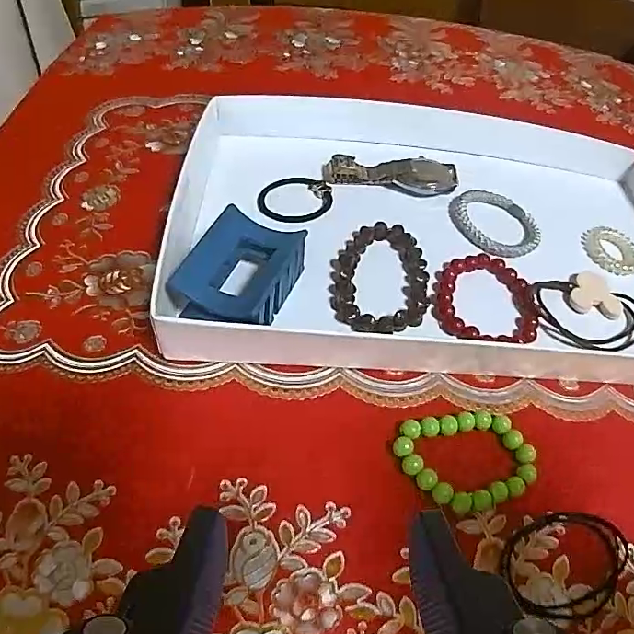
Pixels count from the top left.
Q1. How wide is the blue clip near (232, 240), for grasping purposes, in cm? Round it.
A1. 5 cm

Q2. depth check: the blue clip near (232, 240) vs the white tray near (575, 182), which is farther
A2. the white tray

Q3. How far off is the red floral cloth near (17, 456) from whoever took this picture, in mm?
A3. 240 mm

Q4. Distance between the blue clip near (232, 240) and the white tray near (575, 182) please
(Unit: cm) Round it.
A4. 28 cm

